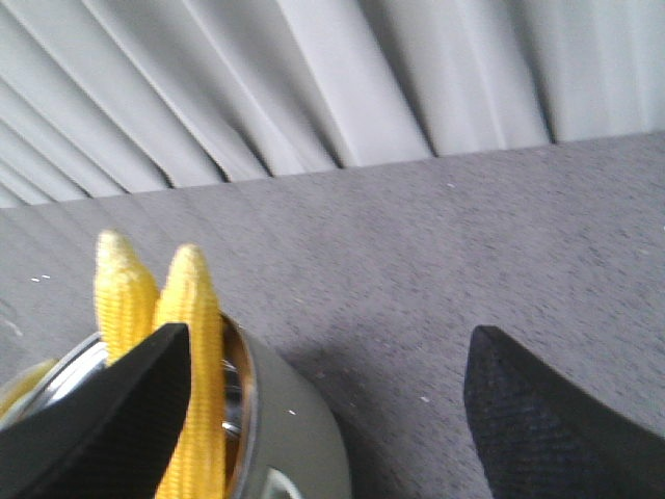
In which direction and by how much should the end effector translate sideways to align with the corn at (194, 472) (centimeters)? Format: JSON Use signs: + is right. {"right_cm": -8.2}
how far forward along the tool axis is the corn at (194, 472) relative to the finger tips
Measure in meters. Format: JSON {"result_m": 0.141}
